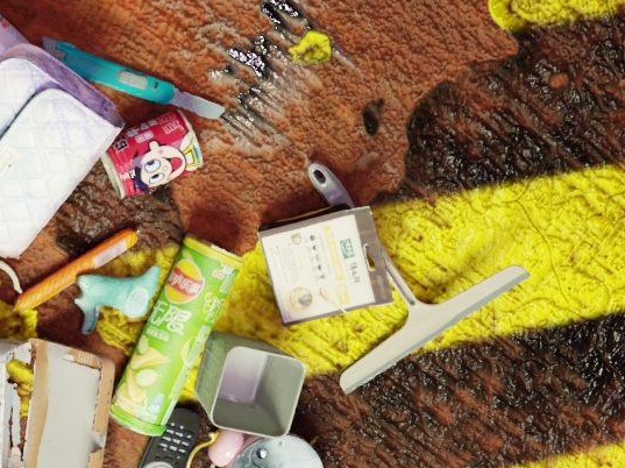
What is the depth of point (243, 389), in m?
1.125
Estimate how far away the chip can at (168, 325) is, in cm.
116.5
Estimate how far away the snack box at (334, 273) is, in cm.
117.4
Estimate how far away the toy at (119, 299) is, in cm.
116.1
